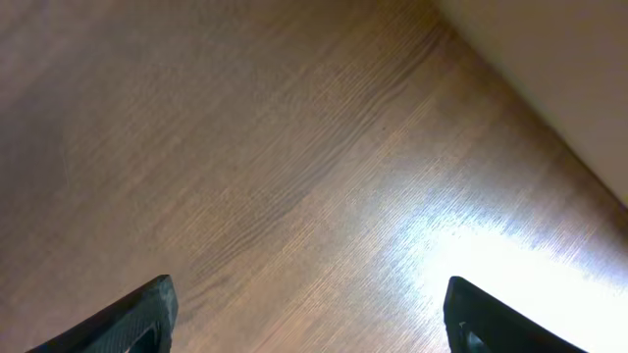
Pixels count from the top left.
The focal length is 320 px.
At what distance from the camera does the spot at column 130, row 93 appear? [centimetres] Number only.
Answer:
31.7
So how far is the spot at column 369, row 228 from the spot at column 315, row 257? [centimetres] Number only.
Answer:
6.6
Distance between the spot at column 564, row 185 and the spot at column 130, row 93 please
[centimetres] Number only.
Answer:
50.0
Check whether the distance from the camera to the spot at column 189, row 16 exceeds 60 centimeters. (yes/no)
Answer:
No.
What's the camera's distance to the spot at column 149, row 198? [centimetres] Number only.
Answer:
31.9
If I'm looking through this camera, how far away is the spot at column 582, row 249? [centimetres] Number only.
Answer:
38.4
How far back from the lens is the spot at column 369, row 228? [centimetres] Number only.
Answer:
34.8
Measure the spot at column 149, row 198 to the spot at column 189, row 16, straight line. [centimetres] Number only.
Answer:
19.1
